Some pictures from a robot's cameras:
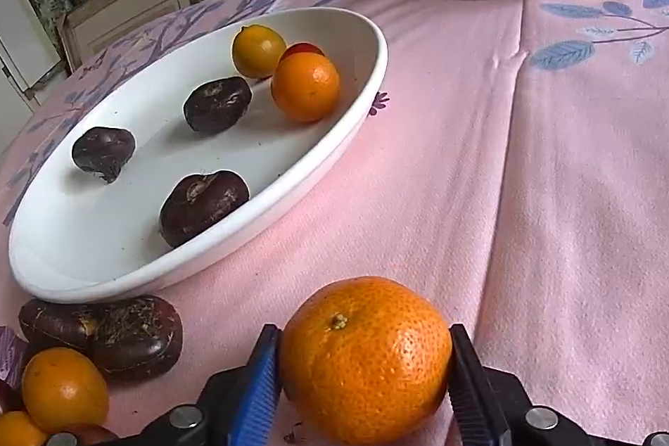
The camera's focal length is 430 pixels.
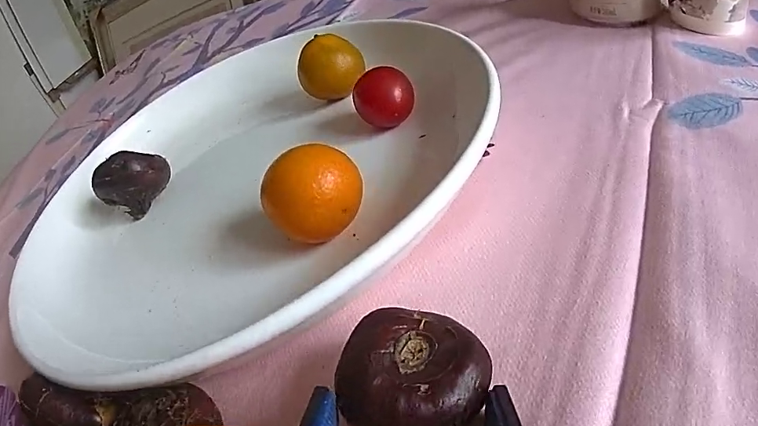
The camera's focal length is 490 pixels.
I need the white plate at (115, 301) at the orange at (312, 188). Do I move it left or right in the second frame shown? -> Right.
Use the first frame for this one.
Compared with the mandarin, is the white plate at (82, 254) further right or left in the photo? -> Left.
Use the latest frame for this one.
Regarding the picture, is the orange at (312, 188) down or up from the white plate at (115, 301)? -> Up.
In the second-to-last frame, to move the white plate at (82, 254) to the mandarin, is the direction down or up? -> Down.
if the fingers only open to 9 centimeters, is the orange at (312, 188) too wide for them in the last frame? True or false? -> False.
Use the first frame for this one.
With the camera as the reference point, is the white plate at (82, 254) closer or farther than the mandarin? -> Farther.
